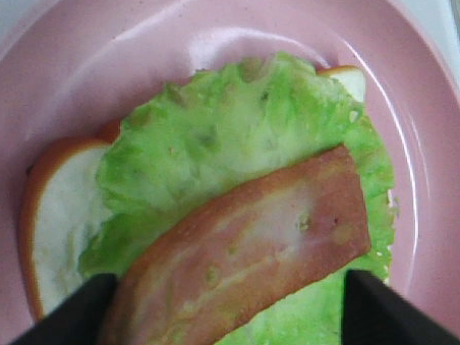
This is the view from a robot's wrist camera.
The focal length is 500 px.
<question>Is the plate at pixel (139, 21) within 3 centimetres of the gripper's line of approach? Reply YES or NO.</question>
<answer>NO.</answer>
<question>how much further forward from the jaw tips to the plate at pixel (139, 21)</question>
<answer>6.7 centimetres.</answer>
